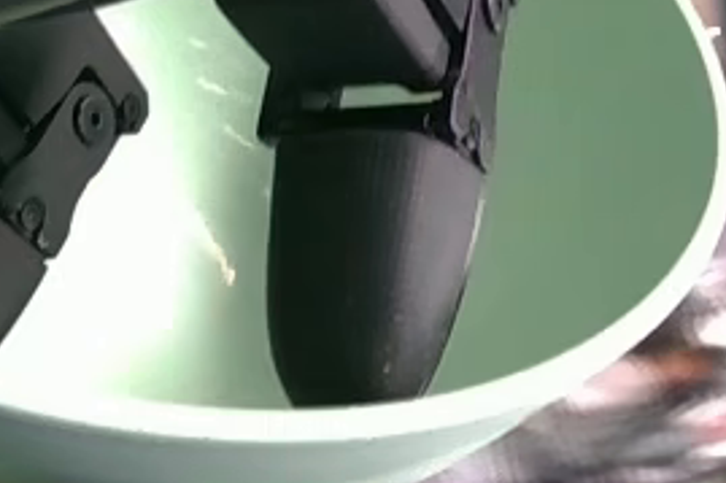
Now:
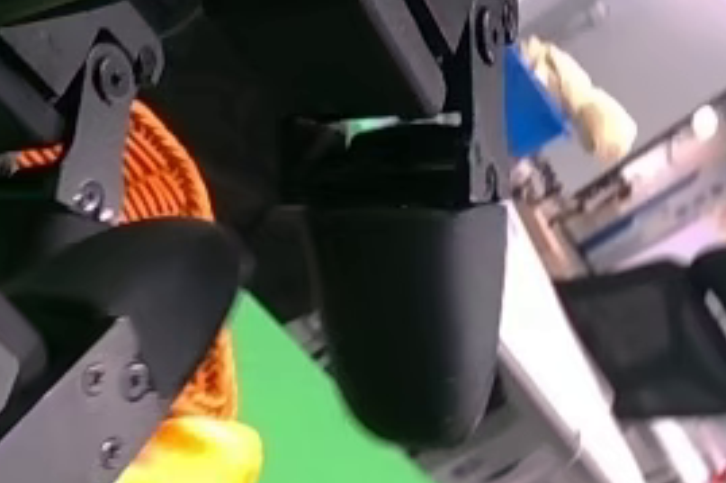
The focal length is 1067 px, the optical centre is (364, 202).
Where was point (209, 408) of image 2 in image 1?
hidden
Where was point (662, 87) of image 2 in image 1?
out of view
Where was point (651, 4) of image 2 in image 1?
out of view
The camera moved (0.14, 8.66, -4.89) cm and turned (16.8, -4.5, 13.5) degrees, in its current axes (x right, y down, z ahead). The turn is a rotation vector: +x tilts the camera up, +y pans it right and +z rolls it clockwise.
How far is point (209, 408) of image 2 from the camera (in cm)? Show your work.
Match in image 1: hidden, so can't triangulate
Depth by eye ~ 43.5 cm
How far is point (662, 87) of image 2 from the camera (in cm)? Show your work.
Match in image 1: out of view, so can't triangulate
Depth by eye ~ 162.8 cm
